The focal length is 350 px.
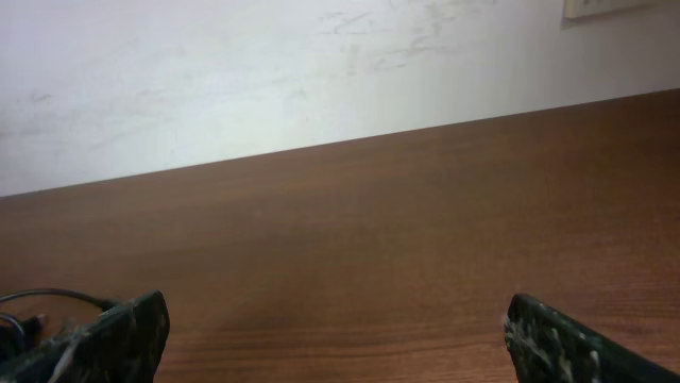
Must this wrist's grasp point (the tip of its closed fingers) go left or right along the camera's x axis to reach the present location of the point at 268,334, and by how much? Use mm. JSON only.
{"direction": "left", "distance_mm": 59}

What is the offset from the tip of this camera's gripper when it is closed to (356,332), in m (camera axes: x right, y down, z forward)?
(0.016, 0.083, 0.190)

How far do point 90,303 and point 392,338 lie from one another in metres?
0.329

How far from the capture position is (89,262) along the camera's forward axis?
443mm

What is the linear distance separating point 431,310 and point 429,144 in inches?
12.88

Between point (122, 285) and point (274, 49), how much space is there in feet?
1.300

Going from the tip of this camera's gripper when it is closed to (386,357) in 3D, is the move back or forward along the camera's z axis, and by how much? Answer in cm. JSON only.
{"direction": "forward", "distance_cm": 16.6}

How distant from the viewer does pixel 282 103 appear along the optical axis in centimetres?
59.4

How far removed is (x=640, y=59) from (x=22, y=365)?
760 millimetres

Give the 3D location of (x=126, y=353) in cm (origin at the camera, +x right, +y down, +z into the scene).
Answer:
(-4.8, 3.8, 7.8)

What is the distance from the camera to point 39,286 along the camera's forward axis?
0.417 meters

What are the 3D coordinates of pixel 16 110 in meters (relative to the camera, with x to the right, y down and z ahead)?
(-0.573, -0.143, 0.611)

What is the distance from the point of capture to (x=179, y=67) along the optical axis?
0.567 meters

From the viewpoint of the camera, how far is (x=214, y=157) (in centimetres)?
65.0

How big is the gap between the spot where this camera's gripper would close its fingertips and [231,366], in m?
0.230

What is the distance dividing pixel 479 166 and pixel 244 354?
1.217 ft

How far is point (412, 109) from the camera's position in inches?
23.37

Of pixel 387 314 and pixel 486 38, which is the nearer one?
pixel 387 314

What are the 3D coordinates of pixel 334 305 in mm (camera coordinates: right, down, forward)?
(-3, 105, 313)

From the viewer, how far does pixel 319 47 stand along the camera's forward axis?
546mm

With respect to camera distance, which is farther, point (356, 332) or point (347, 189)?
point (347, 189)

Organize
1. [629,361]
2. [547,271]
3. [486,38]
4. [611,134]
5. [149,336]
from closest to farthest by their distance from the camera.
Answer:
[629,361] < [149,336] < [547,271] < [611,134] < [486,38]

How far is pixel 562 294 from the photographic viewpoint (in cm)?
27.9

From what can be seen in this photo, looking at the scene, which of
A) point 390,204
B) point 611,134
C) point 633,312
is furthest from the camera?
point 611,134

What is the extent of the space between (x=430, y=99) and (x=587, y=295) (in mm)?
393

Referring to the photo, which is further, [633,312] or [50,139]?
[50,139]

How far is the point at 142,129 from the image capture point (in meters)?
0.623
